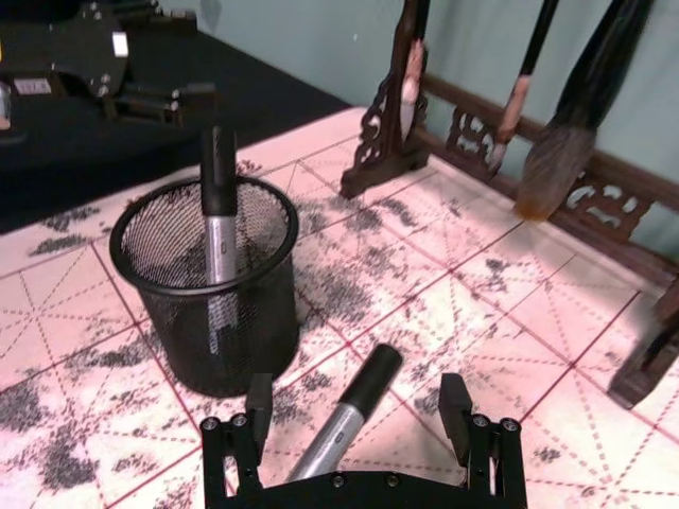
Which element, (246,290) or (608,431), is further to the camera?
(608,431)

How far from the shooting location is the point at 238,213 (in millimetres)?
250

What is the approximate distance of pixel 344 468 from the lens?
0.22m

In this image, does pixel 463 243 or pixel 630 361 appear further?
pixel 463 243

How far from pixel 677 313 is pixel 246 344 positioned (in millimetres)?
245

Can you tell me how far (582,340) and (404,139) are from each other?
0.662 feet

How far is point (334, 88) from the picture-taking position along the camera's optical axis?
0.56 meters

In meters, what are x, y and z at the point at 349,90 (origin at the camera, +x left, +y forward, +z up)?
(-0.016, 0.540, 0.213)

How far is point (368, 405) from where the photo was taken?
0.755 feet

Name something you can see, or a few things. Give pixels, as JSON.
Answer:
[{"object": "water-based marker", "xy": [342, 417]}]

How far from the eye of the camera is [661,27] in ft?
0.93

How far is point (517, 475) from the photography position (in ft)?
0.39

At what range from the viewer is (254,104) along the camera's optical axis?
0.53 meters

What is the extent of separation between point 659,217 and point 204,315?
345 mm

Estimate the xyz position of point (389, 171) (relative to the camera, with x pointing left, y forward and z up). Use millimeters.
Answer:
(-50, 397, 79)

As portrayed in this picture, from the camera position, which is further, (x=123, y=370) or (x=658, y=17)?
(x=658, y=17)

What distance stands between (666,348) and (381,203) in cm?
23.0

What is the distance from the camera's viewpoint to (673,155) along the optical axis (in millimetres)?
312
